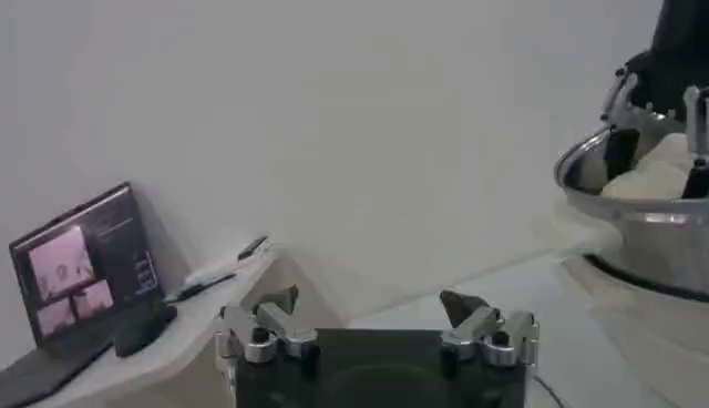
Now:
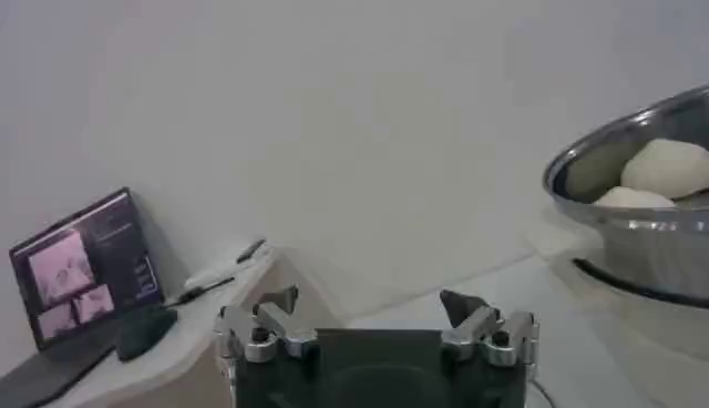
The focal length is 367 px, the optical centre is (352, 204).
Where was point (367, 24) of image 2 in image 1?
[372, 18]
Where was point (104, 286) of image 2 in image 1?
[104, 282]
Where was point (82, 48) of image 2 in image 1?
[84, 40]
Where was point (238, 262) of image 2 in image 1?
[239, 258]
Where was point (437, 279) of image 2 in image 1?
[440, 279]
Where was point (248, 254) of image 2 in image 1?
[250, 251]
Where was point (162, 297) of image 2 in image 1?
[162, 293]
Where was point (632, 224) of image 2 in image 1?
[649, 217]
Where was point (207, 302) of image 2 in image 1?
[207, 298]
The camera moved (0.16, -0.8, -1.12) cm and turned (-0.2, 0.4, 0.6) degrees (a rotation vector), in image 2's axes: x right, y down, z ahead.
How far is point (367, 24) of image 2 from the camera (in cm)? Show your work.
Same point in image 1: (372, 18)
Lens distortion: small
Corrected for the turn = (372, 18) rotated by (0.2, -0.4, -0.6) degrees = (368, 16)
Shift in y = 16 - 24 = -8 px, too small to triangulate
Depth by eye ~ 61.0 cm
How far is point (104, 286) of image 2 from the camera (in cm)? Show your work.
Same point in image 1: (104, 282)
Lens distortion: small
Corrected for the turn = (104, 282) rotated by (0.2, -0.4, -0.6) degrees = (101, 284)
Shift in x = 101 - 104 = -3 px, too small to triangulate
Depth by eye ~ 80.2 cm
